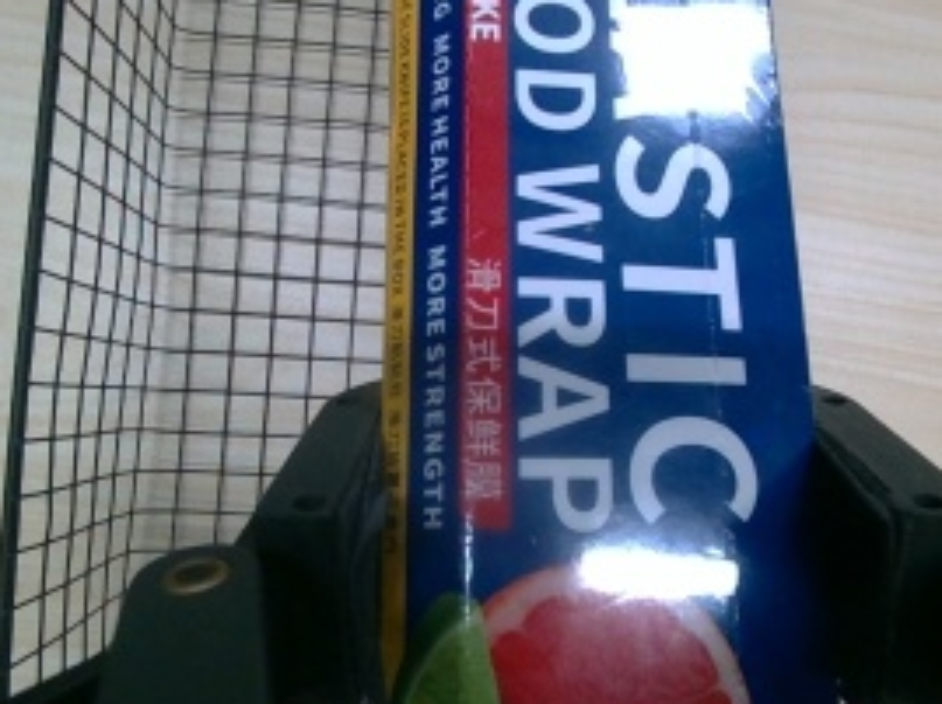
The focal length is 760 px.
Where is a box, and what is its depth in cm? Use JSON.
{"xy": [607, 677], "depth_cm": 7.7}
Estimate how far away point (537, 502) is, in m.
0.081
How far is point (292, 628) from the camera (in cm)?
7.4
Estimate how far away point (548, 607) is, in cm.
7.8
